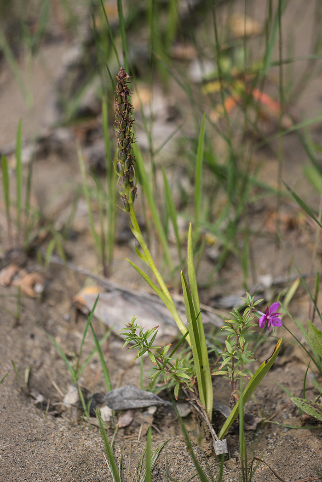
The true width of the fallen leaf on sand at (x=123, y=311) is 0.8 in.
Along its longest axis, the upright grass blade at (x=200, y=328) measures 3.2 in.
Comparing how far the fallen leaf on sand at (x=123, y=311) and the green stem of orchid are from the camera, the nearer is the green stem of orchid.
